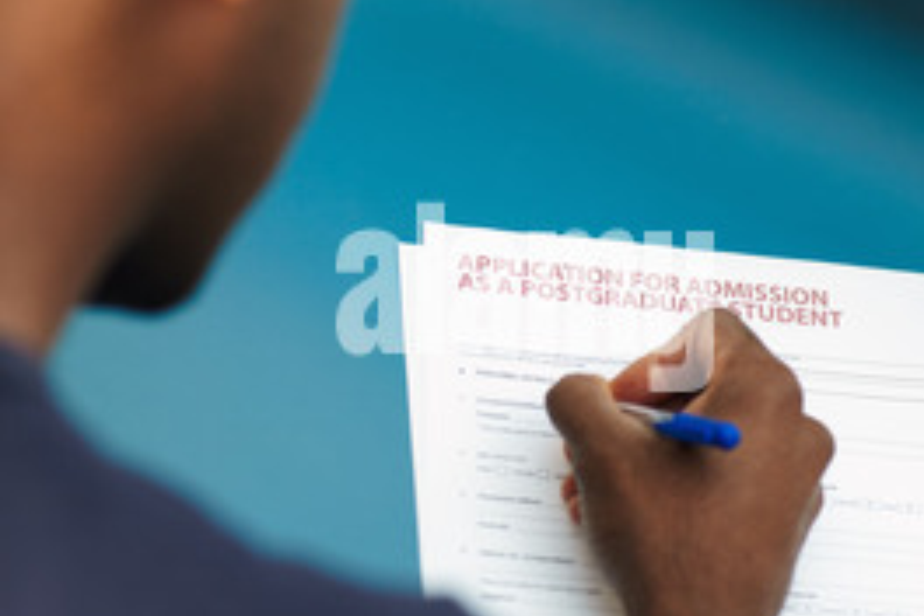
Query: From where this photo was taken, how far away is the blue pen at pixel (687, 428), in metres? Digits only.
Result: 1.157
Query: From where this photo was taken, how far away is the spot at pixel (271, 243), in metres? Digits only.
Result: 1.204
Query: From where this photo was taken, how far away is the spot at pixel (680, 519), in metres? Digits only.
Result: 1.139
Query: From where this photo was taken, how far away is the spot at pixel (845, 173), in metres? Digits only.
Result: 1.332
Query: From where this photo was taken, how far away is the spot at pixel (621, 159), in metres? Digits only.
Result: 1.290
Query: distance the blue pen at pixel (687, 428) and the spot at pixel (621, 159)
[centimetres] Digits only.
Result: 16.9
